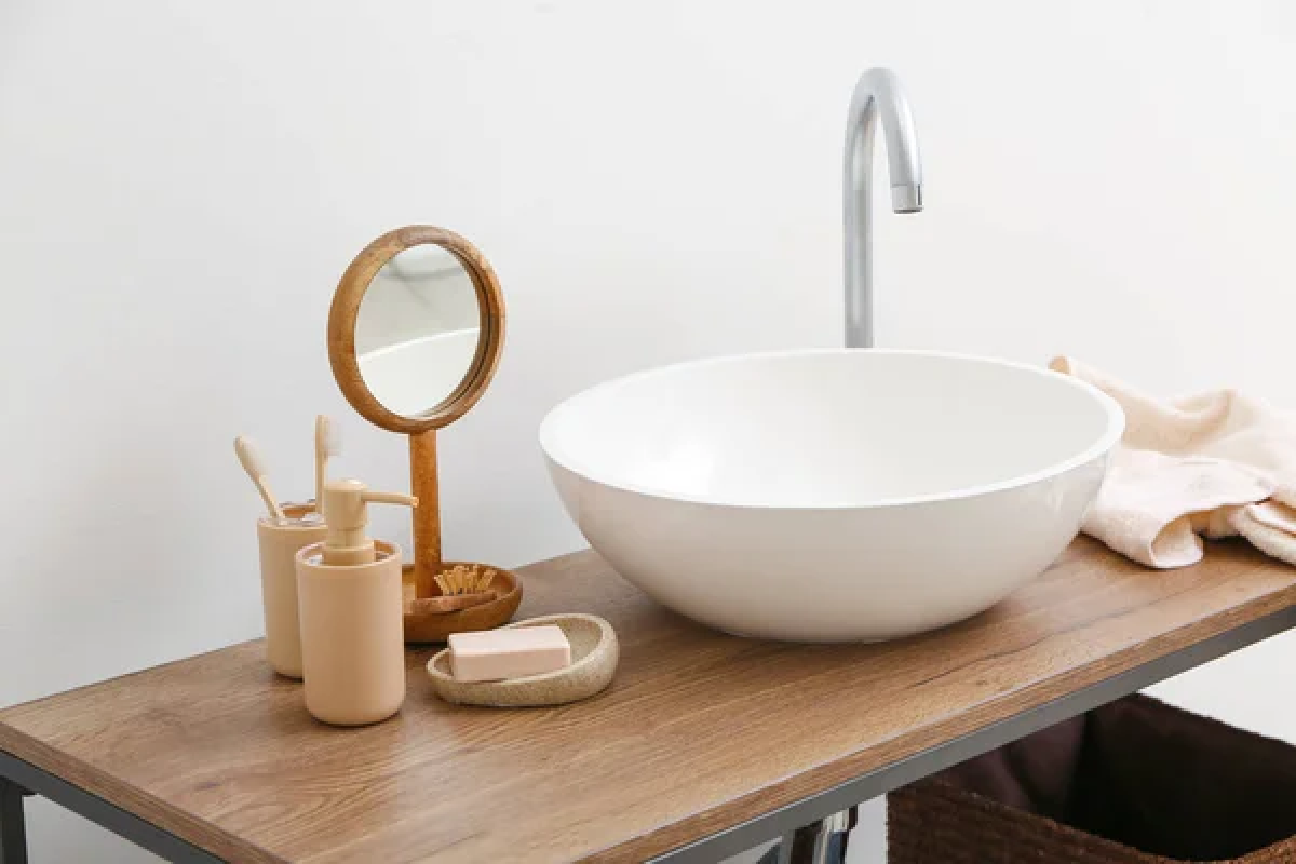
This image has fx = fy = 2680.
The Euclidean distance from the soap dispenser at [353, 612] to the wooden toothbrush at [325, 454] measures 0.14 metres.
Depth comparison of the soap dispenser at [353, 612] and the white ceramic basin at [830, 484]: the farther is the white ceramic basin.
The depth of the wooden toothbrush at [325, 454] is 1.84 metres.
